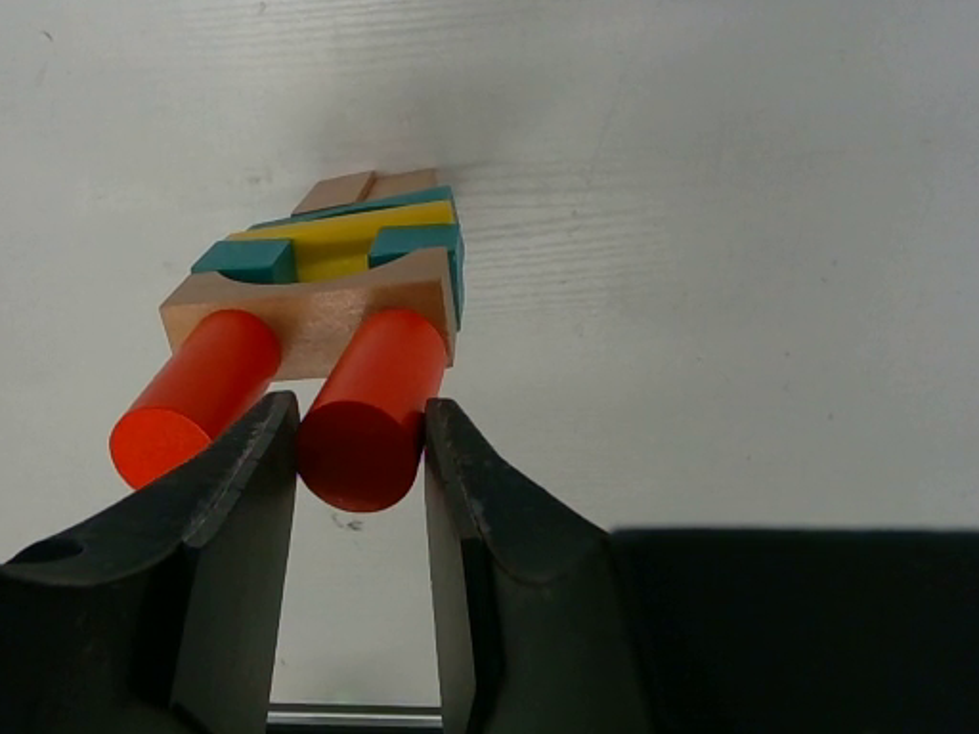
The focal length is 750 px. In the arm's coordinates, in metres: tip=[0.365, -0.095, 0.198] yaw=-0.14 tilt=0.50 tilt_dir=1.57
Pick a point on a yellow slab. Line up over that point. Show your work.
Yellow slab: pixel (331, 245)
Going straight down, the gripper lands at: (362, 410)
Error right in the image ≈ -0.020 m
Error up in the image ≈ 0.006 m
Image right, in the arm's axes = (cos(yaw), sin(yaw)) = (cos(-0.14), sin(-0.14)) = (0.990, -0.140)
Image up, in the arm's axes = (-sin(yaw), cos(yaw)) = (0.140, 0.990)
Move = error right · image right + error up · image up = -0.020 · (0.990, -0.140) + 0.006 · (0.140, 0.990) = (-0.019, 0.009) m
Goal = tip + move = (0.365, -0.095) + (-0.019, 0.009) = (0.346, -0.086) m
Distance to move = √((-0.019)² + 0.009²) = 0.021 m
Lined up before the move (within 0.02 m)? 0.021 ≥ 0.02, so no
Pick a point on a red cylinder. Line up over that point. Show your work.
Red cylinder: pixel (226, 362)
Going straight down, the gripper lands at: (362, 410)
Error right in the image ≈ -0.033 m
Error up in the image ≈ 0.000 m
Image right, in the arm's axes = (cos(yaw), sin(yaw)) = (cos(-0.14), sin(-0.14)) = (0.990, -0.140)
Image up, in the arm's axes = (-sin(yaw), cos(yaw)) = (0.140, 0.990)
Move = error right · image right + error up · image up = -0.033 · (0.990, -0.140) + 0.000 · (0.140, 0.990) = (-0.033, 0.005) m
Goal = tip + move = (0.365, -0.095) + (-0.033, 0.005) = (0.332, -0.090) m
Distance to move = √((-0.033)² + 0.005²) = 0.033 m
Lined up before the move (within 0.02 m)? 0.033 ≥ 0.02, so no
